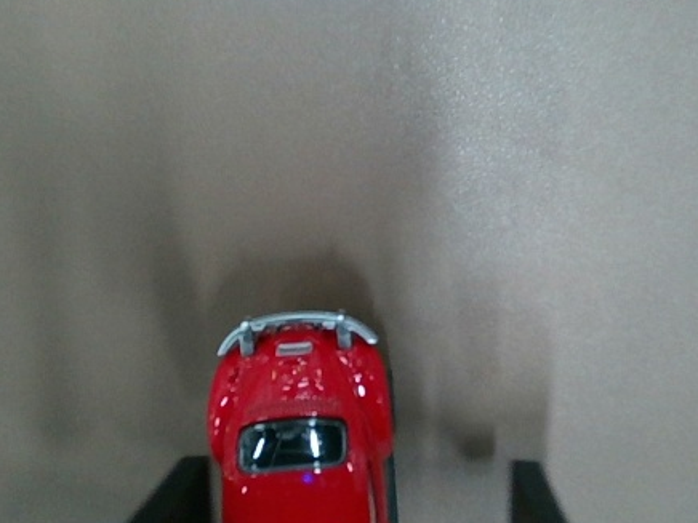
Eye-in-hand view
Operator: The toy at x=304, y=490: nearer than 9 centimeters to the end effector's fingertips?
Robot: yep
